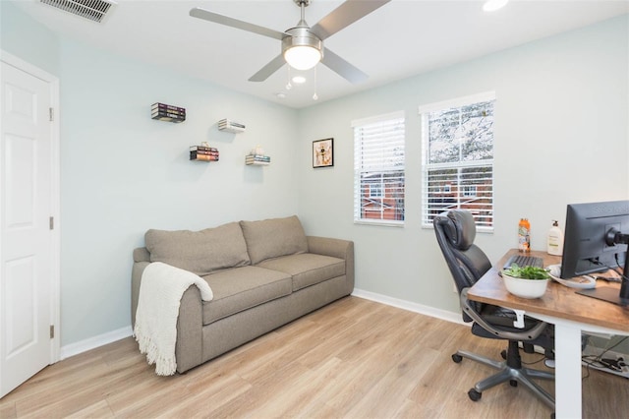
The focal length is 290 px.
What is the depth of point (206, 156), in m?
3.062
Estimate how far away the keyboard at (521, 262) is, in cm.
201.8
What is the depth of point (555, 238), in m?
2.264
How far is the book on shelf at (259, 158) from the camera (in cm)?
360.6
